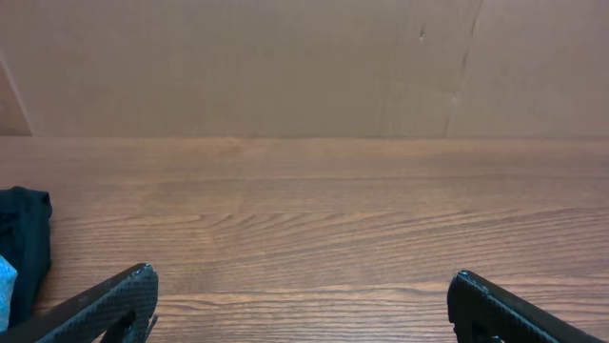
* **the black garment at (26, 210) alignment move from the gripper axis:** 0.271 m to the left; 0.091 m down
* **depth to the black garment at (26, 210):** 0.297 m
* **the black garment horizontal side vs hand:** Left
